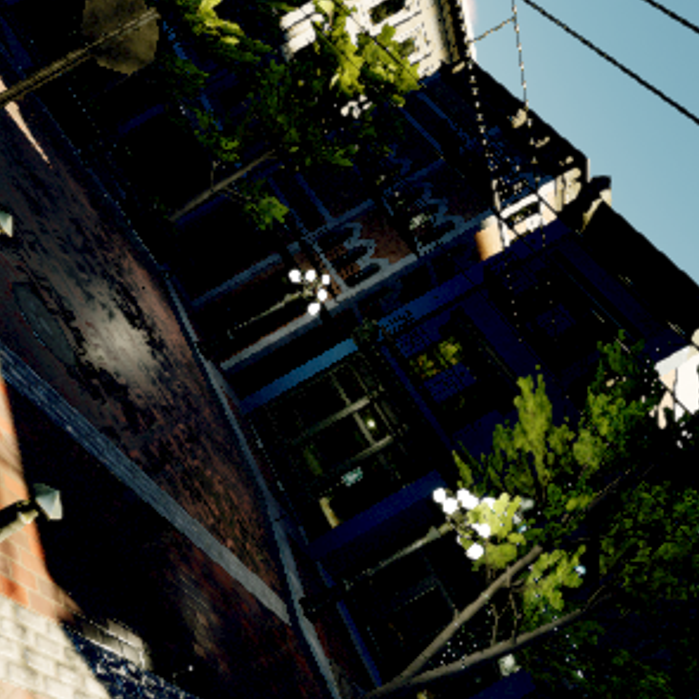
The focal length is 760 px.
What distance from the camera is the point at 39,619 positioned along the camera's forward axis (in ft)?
15.1

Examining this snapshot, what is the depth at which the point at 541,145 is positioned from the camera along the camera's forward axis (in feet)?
78.4

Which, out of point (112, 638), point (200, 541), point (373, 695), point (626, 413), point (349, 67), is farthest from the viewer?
point (349, 67)

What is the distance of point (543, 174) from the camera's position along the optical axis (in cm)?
2314

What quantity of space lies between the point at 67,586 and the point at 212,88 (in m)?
25.4

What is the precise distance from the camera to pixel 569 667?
11.4 metres

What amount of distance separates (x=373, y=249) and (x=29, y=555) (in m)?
19.0

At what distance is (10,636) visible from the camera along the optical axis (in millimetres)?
4222

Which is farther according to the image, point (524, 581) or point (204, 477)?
point (204, 477)

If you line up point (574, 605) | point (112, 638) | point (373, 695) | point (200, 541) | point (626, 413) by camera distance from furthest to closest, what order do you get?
point (574, 605)
point (373, 695)
point (626, 413)
point (200, 541)
point (112, 638)

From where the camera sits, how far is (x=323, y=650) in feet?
38.9

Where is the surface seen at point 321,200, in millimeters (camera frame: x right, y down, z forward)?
(-849, -4531, 25580)

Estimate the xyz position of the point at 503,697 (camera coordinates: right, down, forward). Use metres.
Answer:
(2.98, 6.75, 13.62)

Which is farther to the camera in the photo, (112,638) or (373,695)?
(373,695)

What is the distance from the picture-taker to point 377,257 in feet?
75.8

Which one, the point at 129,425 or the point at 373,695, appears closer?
the point at 129,425

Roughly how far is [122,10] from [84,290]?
19.4ft

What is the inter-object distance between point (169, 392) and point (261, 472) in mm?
4737

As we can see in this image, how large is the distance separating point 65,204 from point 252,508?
20.6ft

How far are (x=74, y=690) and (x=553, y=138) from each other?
73.1ft

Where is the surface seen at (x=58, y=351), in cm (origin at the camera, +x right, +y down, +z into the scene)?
(-312, 10, 846)

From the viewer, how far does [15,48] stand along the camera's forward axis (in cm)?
1913

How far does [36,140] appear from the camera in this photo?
606 inches
